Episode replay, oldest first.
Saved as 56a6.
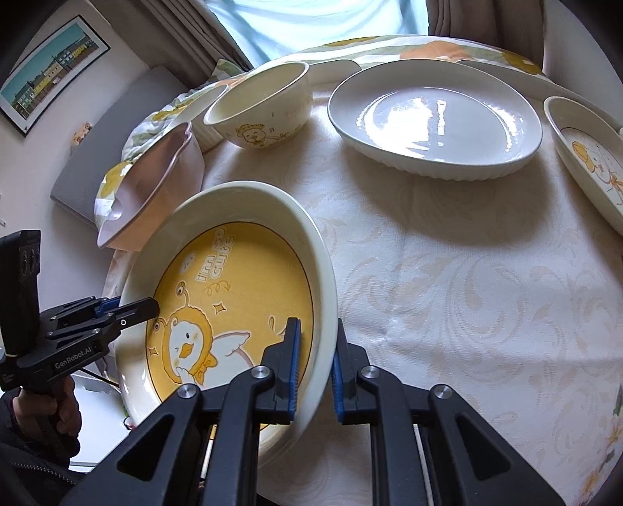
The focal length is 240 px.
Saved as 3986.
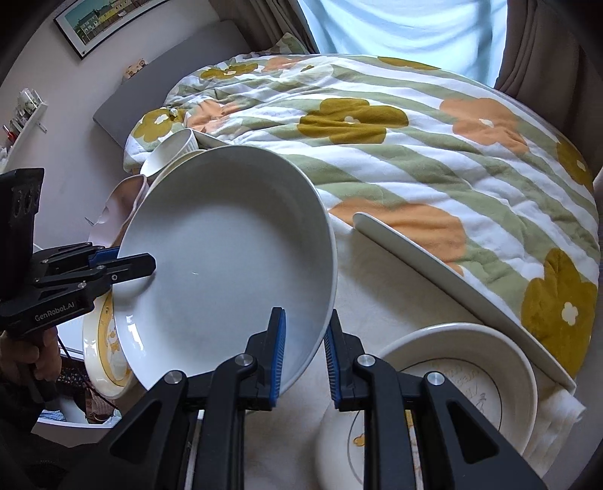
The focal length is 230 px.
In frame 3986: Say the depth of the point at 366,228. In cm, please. 18.3 centimeters.
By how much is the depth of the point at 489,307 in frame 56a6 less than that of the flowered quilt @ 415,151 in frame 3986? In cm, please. 33.1 centimeters.
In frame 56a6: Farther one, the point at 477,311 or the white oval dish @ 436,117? The white oval dish @ 436,117.
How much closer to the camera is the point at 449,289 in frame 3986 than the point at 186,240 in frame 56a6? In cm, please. 3.4 centimeters.
